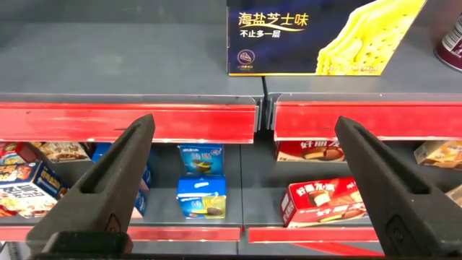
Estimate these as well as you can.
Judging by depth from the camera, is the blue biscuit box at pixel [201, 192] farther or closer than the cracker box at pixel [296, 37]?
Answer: Farther.
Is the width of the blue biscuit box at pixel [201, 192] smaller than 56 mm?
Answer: Nope.
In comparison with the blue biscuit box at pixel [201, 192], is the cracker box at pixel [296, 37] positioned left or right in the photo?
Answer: Right.
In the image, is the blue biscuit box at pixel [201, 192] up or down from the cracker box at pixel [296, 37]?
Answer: Down.
